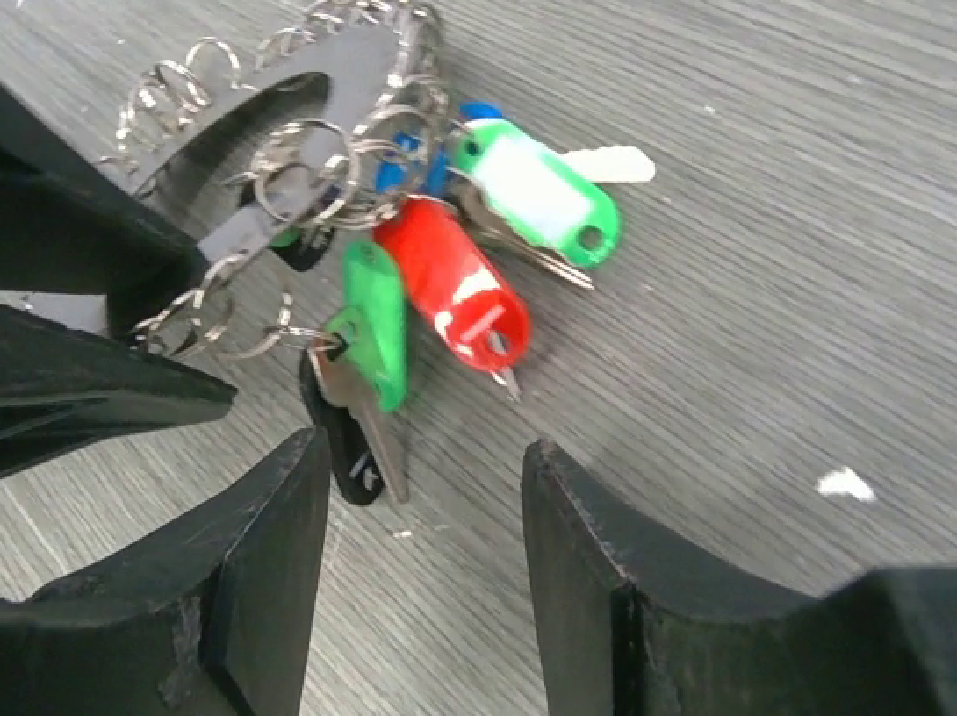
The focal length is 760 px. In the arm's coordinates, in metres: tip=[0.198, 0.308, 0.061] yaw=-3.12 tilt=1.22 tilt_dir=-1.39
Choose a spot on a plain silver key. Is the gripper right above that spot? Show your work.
Plain silver key: pixel (350, 393)
Spot straight below the gripper: (498, 488)
Offset right in the image ≈ -0.027 m
Offset up in the image ≈ 0.020 m
Image right, in the arm's axes = (cos(yaw), sin(yaw)) = (cos(-3.12), sin(-3.12)) = (-1.000, -0.022)
Image up, in the arm's axes = (-sin(yaw), cos(yaw)) = (0.022, -1.000)
Move = offset right × image right + offset up × image up = -0.027 × (-1.000, -0.022) + 0.020 × (0.022, -1.000) = (0.027, -0.019) m
New position = tip + move = (0.198, 0.308) + (0.027, -0.019) = (0.225, 0.289) m
Length of the move = √(0.027² + (-0.019)²) = 0.033 m
Lined up (within 0.02 m)? 0.033 ≥ 0.02, so no
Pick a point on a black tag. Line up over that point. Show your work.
Black tag: pixel (355, 469)
Spot straight below the gripper: (498, 488)
Offset right in the image ≈ -0.032 m
Offset up in the image ≈ 0.005 m
Image right, in the arm's axes = (cos(yaw), sin(yaw)) = (cos(-3.12), sin(-3.12)) = (-1.000, -0.022)
Image up, in the arm's axes = (-sin(yaw), cos(yaw)) = (0.022, -1.000)
Move = offset right × image right + offset up × image up = -0.032 × (-1.000, -0.022) + 0.005 × (0.022, -1.000) = (0.032, -0.004) m
New position = tip + move = (0.198, 0.308) + (0.032, -0.004) = (0.230, 0.304) m
Length of the move = √(0.032² + (-0.004)²) = 0.032 m
Already lined up (within 0.02 m)? 0.032 ≥ 0.02, so no
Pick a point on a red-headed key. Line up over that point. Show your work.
Red-headed key: pixel (459, 292)
Spot straight below the gripper: (498, 488)
Offset right in the image ≈ 0.005 m, after correcting for the viewing angle (in raw pixels, the point is left of the landing spot)
Offset up in the image ≈ 0.038 m
Image right, in the arm's axes = (cos(yaw), sin(yaw)) = (cos(-3.12), sin(-3.12)) = (-1.000, -0.022)
Image up, in the arm's axes = (-sin(yaw), cos(yaw)) = (0.022, -1.000)
Move = offset right × image right + offset up × image up = 0.005 × (-1.000, -0.022) + 0.038 × (0.022, -1.000) = (-0.004, -0.038) m
New position = tip + move = (0.198, 0.308) + (-0.004, -0.038) = (0.194, 0.270) m
Length of the move = √((-0.004)² + (-0.038)²) = 0.038 m
Already lined up (within 0.02 m)? 0.038 ≥ 0.02, so no
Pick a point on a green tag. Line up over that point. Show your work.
Green tag: pixel (557, 209)
Spot straight below the gripper: (498, 488)
Offset right in the image ≈ 0.026 m
Offset up in the image ≈ 0.057 m
Image right, in the arm's axes = (cos(yaw), sin(yaw)) = (cos(-3.12), sin(-3.12)) = (-1.000, -0.022)
Image up, in the arm's axes = (-sin(yaw), cos(yaw)) = (0.022, -1.000)
Move = offset right × image right + offset up × image up = 0.026 × (-1.000, -0.022) + 0.057 × (0.022, -1.000) = (-0.025, -0.058) m
New position = tip + move = (0.198, 0.308) + (-0.025, -0.058) = (0.173, 0.250) m
Length of the move = √((-0.025)² + (-0.058)²) = 0.063 m
Already lined up (within 0.02 m)? 0.063 ≥ 0.02, so no
